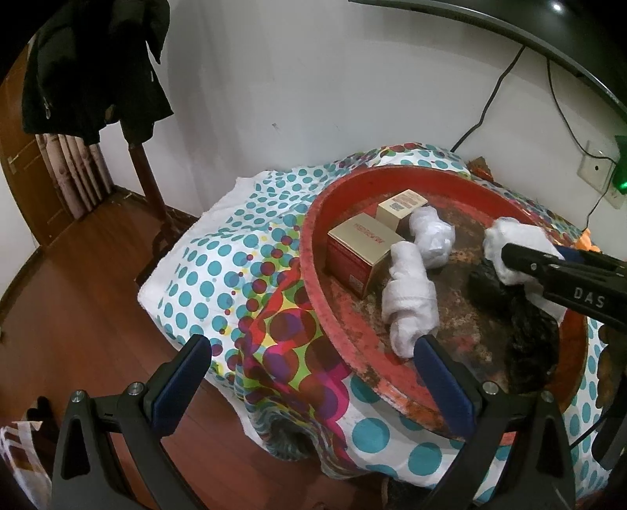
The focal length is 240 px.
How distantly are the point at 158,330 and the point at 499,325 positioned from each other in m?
1.048

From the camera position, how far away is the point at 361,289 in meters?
0.181

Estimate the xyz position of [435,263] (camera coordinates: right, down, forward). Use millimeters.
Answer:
(107, 6, 194)

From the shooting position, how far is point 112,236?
1236mm

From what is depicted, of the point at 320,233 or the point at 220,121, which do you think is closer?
the point at 320,233

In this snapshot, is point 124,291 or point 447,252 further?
point 124,291

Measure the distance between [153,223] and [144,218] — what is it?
13.7 cm

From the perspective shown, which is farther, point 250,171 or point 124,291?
point 124,291

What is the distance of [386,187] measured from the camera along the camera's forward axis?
0.298 m

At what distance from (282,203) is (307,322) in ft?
1.334

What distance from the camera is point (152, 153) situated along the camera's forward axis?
97.4cm

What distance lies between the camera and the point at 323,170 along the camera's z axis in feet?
1.886

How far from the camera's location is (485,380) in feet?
0.437

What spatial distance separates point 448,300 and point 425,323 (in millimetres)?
73

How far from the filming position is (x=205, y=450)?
1.736 ft

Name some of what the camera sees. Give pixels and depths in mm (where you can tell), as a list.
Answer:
- dark coat (90,67)
- wooden floor (78,298)
- dotted cloth (219,267): 355 mm
- rolled white towel (408,302): 137 mm
- round red tray (314,251)
- wall socket (596,169)

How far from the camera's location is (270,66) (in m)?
0.465

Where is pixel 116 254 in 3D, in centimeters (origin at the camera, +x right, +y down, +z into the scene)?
(-119.9, -2.0, 111.2)
